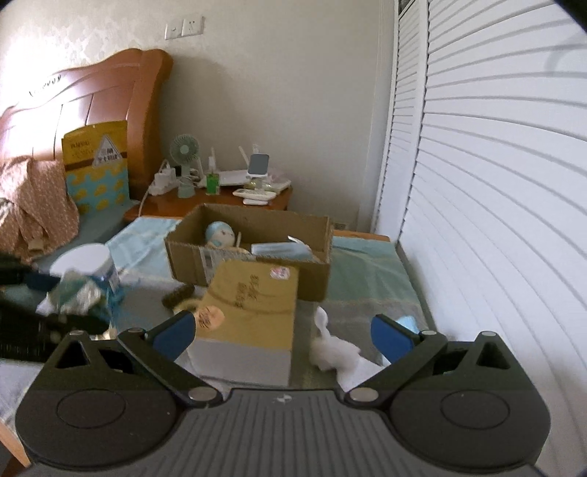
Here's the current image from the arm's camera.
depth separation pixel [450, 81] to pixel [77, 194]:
417 millimetres
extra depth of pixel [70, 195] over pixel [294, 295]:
419 millimetres
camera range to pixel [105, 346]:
73 millimetres
